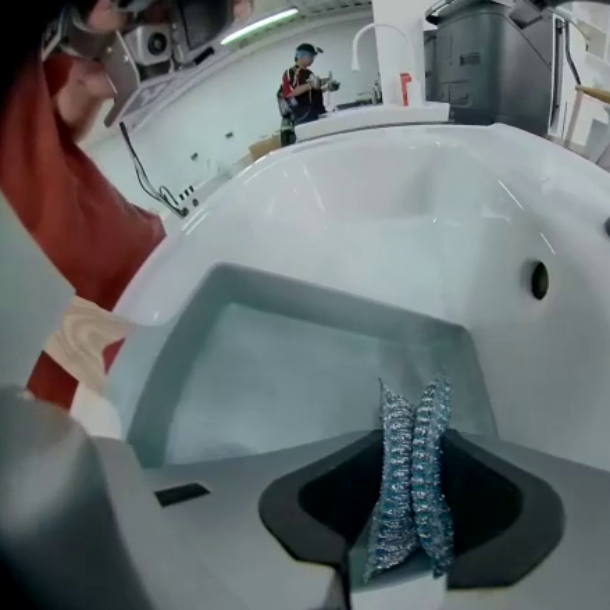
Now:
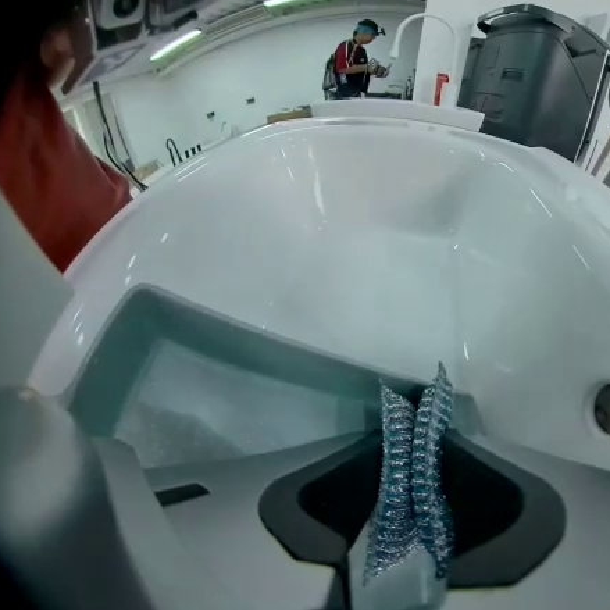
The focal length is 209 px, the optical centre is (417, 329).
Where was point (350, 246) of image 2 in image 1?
[352, 238]
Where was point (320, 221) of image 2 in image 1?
[325, 224]
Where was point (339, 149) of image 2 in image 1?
[329, 164]
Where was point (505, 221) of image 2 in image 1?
[467, 192]
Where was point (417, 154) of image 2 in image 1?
[391, 156]
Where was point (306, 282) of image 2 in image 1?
[322, 269]
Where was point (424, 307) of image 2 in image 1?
[415, 271]
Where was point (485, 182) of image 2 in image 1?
[449, 166]
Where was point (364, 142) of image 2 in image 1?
[347, 155]
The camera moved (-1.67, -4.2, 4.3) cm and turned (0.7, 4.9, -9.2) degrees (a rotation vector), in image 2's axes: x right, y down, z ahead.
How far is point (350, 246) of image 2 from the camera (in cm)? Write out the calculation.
In image 1: (352, 238)
Lens distortion: too large to triangulate
Depth by eye ≈ 19.5 cm
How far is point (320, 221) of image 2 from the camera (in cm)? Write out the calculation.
In image 1: (325, 224)
Lens distortion: too large to triangulate
Depth by eye ≈ 19.5 cm
